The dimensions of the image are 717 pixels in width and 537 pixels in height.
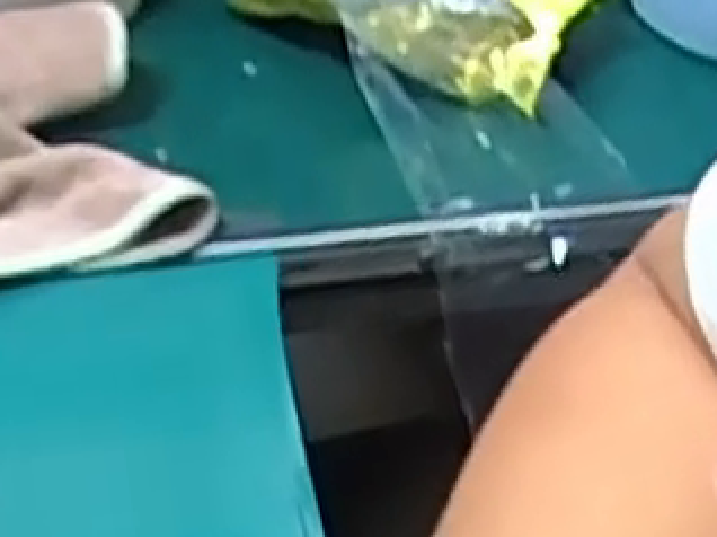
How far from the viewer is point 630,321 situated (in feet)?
1.375

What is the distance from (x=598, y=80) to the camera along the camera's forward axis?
2.028 feet

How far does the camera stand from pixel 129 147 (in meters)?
0.595

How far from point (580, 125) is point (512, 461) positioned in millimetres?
231

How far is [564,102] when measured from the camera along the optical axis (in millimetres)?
606

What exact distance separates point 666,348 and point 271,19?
0.900 feet

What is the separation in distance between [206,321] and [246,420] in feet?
0.154

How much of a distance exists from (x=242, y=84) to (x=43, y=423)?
0.144 metres

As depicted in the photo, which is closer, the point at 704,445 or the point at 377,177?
the point at 704,445

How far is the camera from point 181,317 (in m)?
0.567

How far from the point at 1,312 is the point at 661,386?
234mm

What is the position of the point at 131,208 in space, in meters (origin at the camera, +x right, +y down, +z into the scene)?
(-0.072, -0.019, 0.550)

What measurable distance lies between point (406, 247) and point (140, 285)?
9.2 centimetres

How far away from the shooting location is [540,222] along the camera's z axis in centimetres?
58.1

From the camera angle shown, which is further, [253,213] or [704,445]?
[253,213]

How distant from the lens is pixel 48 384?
56.6 cm

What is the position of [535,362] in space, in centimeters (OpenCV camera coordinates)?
(4.3, 2.3, 41.8)

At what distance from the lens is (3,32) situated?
1.926 feet

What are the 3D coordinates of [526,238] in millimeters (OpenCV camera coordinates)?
(58, -10, 583)

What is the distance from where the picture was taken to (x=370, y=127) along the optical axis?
61.4 cm
